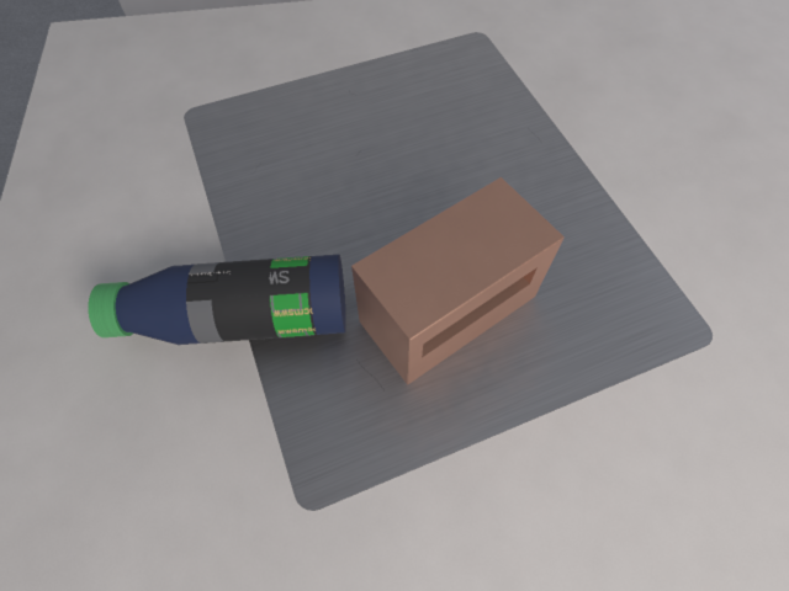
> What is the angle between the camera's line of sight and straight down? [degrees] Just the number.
28
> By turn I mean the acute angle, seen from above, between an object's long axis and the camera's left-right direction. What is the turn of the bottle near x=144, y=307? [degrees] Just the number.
5
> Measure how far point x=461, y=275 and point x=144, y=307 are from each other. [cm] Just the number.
16
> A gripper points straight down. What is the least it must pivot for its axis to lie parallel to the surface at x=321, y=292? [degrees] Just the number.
65
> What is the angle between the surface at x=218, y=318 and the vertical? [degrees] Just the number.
39
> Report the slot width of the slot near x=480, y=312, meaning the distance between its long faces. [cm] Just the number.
2
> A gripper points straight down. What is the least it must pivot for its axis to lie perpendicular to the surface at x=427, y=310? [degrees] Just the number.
0
